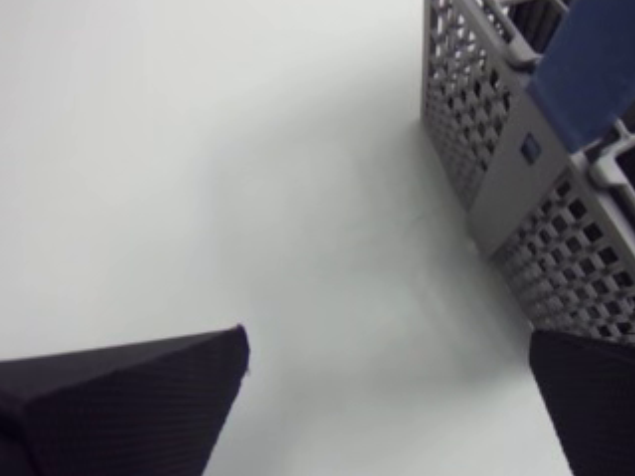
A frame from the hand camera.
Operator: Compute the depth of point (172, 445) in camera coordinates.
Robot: Point (172, 445) sits about 7.5 cm away.
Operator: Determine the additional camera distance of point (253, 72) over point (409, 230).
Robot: Point (253, 72) sits 3.8 cm further back.
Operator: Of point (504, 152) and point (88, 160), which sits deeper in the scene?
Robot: That's point (88, 160).
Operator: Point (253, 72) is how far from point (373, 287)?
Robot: Somewhere around 13.7 cm.
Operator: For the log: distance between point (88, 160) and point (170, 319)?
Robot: Straight line: 11.5 cm.
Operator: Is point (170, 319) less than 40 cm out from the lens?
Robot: yes
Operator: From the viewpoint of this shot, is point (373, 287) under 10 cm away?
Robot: no
